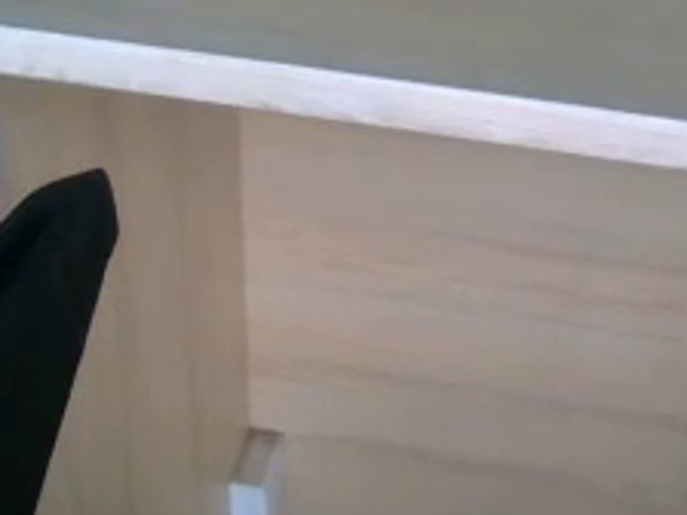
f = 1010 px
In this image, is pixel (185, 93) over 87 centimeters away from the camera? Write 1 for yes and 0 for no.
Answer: 0
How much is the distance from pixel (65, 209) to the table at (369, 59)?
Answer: It comes to 23.6 centimeters.
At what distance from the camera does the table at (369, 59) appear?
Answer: About 34.6 centimeters from the camera.
